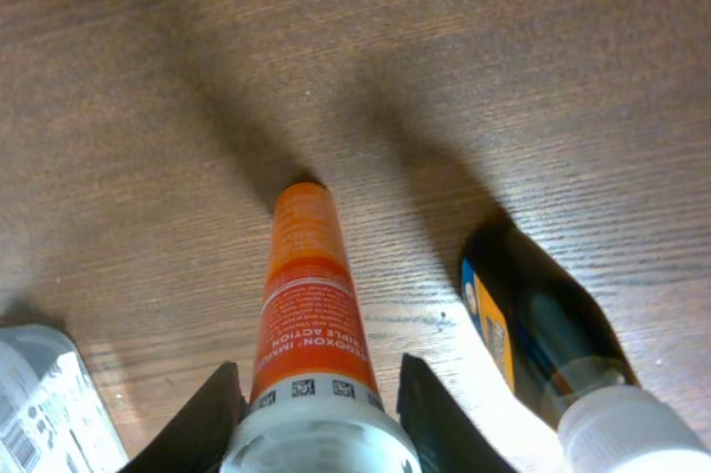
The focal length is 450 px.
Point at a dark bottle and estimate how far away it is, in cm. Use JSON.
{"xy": [544, 328], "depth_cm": 14.3}
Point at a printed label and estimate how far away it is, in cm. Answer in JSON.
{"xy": [486, 313], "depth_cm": 17.2}
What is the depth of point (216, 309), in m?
0.223
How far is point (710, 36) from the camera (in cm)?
17.1
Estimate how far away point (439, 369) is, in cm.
23.6
